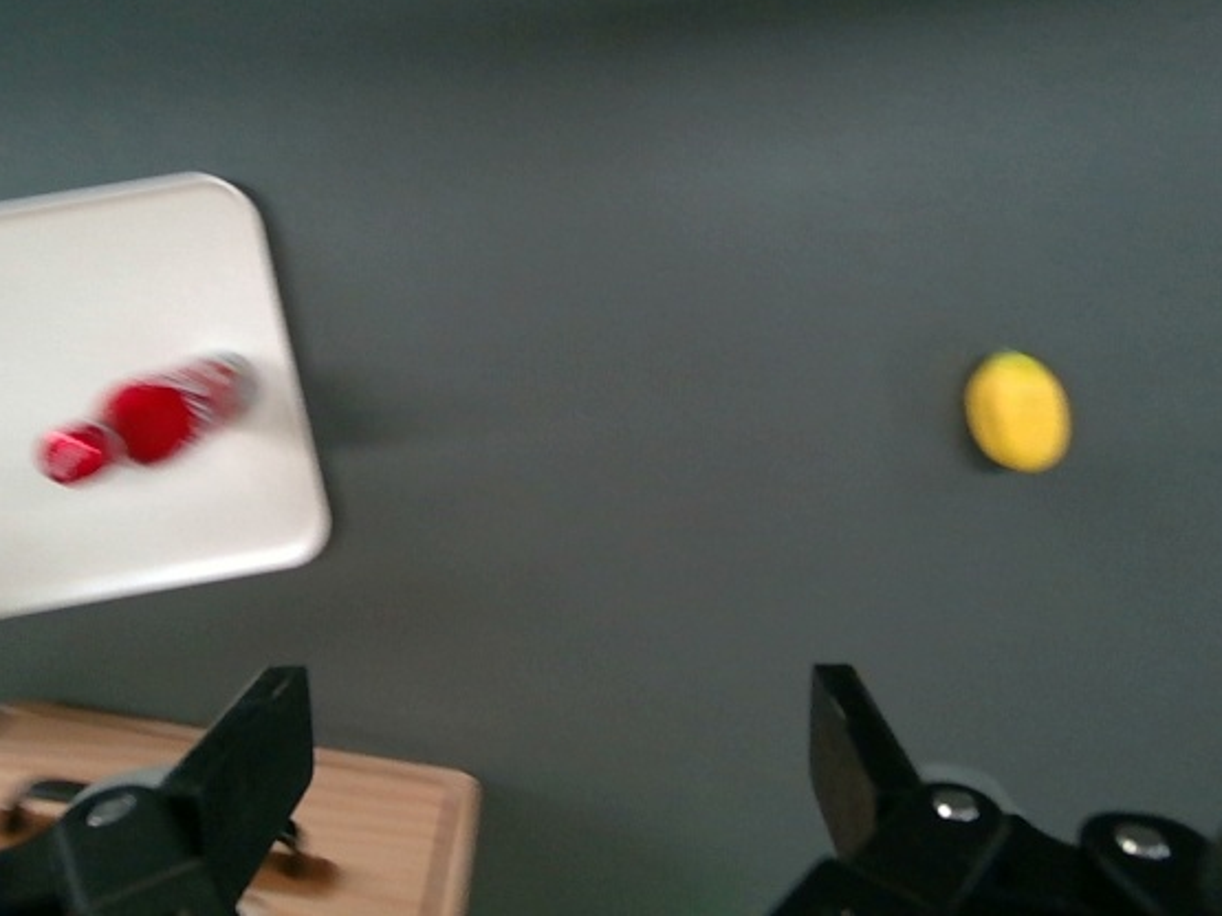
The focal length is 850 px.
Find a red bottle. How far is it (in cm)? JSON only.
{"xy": [157, 415], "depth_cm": 45.3}
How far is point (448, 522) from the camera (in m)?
0.601
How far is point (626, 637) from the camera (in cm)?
62.3
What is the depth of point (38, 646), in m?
0.591
